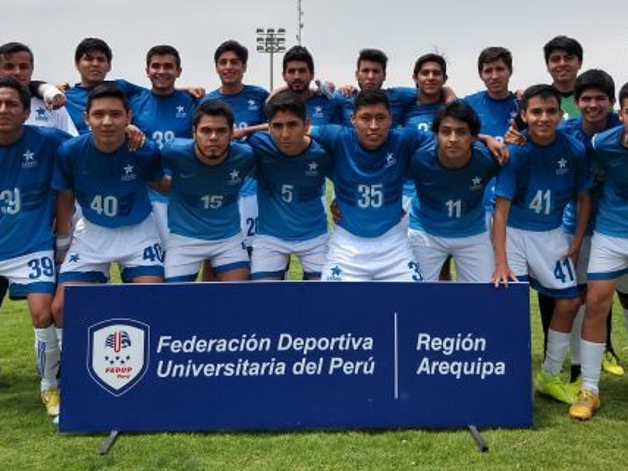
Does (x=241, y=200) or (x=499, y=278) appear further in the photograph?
(x=241, y=200)

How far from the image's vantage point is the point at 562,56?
4.88 metres

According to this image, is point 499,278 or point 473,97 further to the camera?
point 473,97

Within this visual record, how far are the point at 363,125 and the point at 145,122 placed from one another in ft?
7.16

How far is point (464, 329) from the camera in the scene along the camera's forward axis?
3.86m

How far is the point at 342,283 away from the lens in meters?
3.84

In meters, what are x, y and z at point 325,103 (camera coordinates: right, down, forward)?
(0.10, -1.16, 5.78)

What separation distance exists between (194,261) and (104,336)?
902 millimetres

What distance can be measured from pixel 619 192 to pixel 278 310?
7.64ft

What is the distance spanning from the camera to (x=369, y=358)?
3830mm

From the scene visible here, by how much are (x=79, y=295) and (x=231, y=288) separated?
0.86 metres

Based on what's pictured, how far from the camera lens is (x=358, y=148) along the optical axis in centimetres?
445

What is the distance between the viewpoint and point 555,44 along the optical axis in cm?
491

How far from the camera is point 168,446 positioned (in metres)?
3.61

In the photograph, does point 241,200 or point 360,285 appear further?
point 241,200

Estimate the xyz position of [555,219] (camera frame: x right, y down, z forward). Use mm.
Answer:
(1665, -111, 4502)

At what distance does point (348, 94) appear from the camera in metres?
5.76

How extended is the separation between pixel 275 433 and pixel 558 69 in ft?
11.0

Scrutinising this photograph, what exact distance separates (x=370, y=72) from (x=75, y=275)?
2.78 metres

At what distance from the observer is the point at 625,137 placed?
4052mm

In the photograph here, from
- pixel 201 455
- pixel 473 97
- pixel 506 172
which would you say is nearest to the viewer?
pixel 201 455

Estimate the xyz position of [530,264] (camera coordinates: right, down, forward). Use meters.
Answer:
(1.49, 0.20, 4.49)

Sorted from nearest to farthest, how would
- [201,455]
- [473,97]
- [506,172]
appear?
[201,455] → [506,172] → [473,97]
